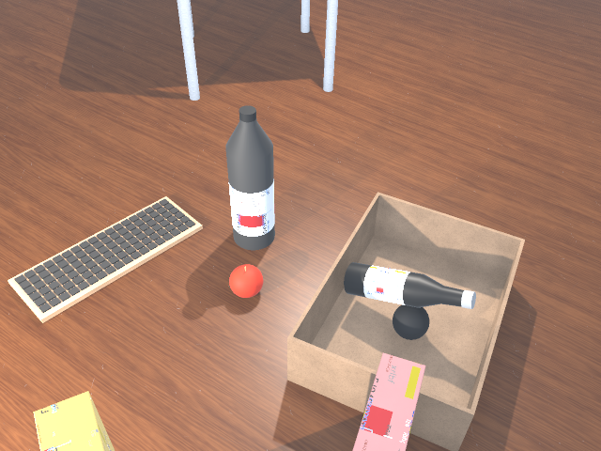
estimated depth of the keyboard at (102, 258) (mm): 1175
sensor-to-ball at (410, 321) distance (mm): 1015
the bottle at (251, 182) / the keyboard at (102, 258) distance (mm): 341
the spot at pixel (421, 220) depth value (mm): 1165
camera depth of the bottle at (251, 182) (mm): 1097
the spot at pixel (431, 382) depth (mm): 994
